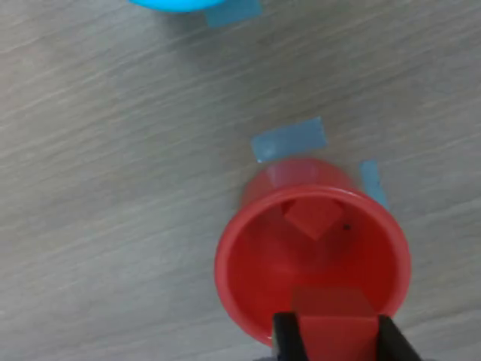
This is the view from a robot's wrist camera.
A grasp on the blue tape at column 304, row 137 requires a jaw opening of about 1.7 cm.
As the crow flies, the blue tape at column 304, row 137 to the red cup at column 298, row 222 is 5.3 cm.
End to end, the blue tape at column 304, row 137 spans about 4.4 cm.
